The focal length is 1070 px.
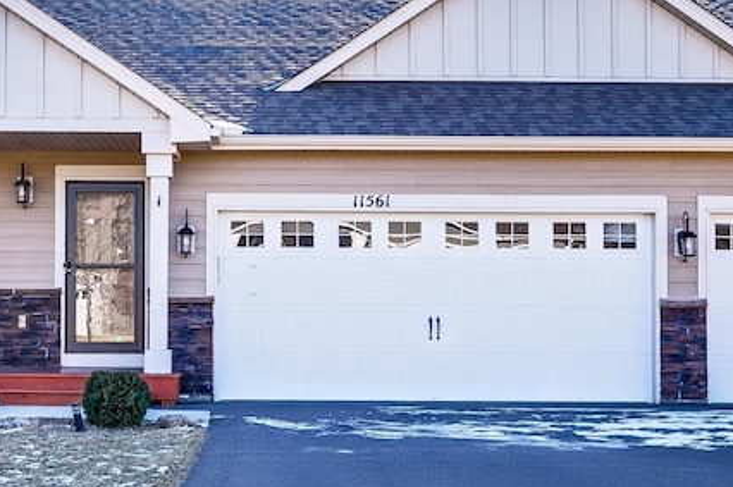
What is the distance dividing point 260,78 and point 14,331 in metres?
4.47

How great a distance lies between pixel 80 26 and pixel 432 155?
537 centimetres

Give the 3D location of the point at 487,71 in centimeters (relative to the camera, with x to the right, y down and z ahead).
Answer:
(156, -224, 1401)

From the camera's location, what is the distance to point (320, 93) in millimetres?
13613

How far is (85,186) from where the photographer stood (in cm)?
1326

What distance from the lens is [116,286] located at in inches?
523

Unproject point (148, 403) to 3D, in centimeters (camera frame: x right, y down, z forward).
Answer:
(-231, 169, 1126)

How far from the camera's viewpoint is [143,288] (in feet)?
43.4

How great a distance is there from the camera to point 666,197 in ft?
43.9

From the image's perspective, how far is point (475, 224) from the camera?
13.3 metres

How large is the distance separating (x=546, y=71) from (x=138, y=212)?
5.57 m

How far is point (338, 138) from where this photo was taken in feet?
41.6

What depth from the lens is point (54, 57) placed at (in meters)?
11.7

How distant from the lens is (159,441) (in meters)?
9.69

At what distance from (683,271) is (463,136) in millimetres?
3201

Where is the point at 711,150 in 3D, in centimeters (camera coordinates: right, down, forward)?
(414, -113, 1322)

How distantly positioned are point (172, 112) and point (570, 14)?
553 cm

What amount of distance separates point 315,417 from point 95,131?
13.2 feet
